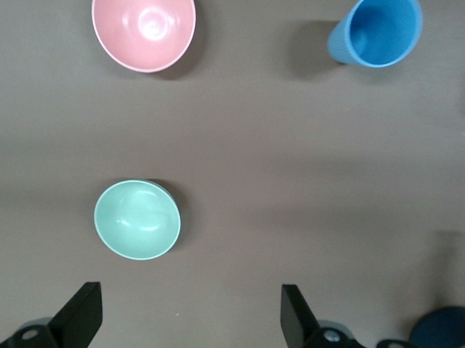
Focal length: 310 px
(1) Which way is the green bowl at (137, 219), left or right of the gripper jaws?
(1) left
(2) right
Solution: (1)
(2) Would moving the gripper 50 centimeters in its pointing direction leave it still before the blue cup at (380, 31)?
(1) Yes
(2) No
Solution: (2)
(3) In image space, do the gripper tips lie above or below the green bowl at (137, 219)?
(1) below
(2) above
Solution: (1)
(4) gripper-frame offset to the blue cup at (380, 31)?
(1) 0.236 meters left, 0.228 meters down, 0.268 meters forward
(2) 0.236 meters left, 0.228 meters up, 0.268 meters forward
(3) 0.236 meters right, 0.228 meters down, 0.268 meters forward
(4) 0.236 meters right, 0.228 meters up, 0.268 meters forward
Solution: (4)
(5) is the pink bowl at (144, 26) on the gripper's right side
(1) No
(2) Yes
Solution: (1)
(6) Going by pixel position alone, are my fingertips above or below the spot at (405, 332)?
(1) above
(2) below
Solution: (1)
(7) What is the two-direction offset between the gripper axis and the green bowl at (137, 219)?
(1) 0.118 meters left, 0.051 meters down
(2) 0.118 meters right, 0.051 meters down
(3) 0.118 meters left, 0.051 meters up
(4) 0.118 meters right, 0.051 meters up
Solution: (1)
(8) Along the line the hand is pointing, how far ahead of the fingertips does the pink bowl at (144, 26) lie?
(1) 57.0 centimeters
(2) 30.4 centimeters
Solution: (2)
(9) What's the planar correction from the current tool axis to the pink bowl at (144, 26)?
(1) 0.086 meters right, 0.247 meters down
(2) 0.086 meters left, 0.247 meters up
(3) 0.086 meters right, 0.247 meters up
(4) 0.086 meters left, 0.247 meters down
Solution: (2)
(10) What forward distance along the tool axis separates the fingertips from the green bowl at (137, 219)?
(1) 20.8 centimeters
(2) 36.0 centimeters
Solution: (2)
